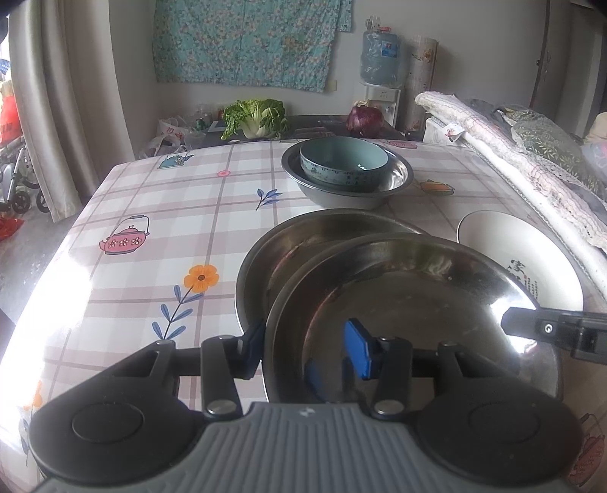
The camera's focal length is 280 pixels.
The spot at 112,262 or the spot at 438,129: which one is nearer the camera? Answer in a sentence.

In the comparison between the spot at 112,262 and the spot at 438,129, the closer to the camera is the spot at 112,262.

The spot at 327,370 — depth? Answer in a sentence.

From the lens, the spot at 327,370 is about 143mm away.

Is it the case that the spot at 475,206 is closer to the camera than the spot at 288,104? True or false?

true

